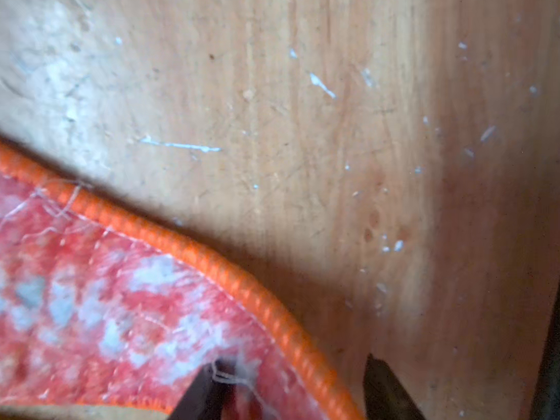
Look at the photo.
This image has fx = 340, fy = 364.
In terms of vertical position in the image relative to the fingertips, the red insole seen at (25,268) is further up.
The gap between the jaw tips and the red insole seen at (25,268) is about 0.080 metres.
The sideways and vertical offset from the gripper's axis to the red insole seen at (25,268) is 0.074 metres left and 0.027 metres up.
